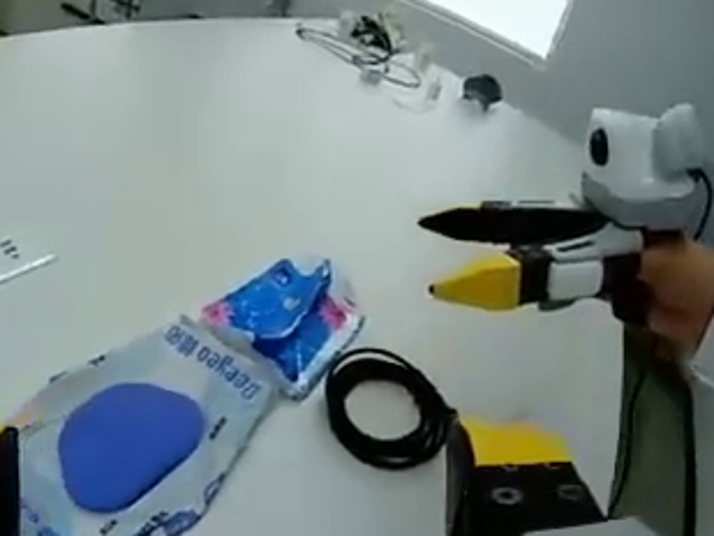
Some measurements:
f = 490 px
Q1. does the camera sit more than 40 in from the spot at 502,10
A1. yes

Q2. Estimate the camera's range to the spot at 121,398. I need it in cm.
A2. 29.9 cm

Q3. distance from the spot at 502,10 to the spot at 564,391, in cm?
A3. 194.3 cm

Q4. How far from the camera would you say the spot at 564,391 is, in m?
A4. 0.525 m

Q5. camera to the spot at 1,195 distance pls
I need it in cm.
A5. 39.6 cm

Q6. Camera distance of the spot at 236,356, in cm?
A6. 35.6 cm

